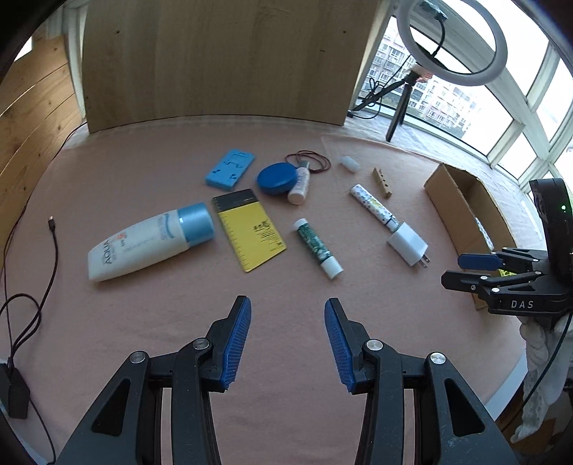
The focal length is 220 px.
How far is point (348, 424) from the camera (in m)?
0.137
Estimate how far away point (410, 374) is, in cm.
6.1
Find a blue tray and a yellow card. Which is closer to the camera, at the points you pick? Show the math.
Blue tray: pixel (231, 168), depth ~ 25.3 cm
Yellow card: pixel (253, 233), depth ~ 21.8 cm
Depths: 21.8 < 25.3
Closer: yellow card
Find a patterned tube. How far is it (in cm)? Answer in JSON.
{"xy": [372, 206], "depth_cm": 26.7}
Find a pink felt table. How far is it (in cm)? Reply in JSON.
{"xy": [143, 315], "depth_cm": 15.4}
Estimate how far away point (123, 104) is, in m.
0.232
